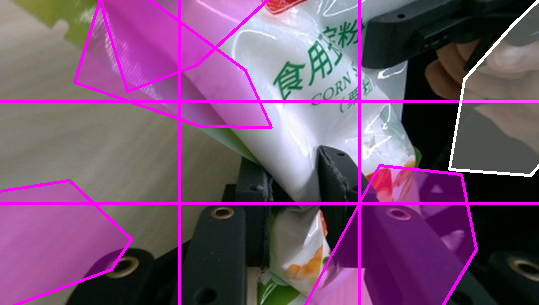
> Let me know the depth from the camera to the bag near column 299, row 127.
Around 8.9 cm.
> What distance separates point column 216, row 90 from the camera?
Around 7.4 cm.
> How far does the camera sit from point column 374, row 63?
Around 11.7 cm.
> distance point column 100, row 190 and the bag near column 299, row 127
Around 9.8 cm.
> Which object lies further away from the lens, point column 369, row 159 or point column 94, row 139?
Point column 94, row 139.
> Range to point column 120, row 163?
Around 13.7 cm.
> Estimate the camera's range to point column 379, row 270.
Around 6.9 cm.
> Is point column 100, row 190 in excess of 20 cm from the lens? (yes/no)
No.
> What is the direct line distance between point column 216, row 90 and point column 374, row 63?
Around 7.6 cm.
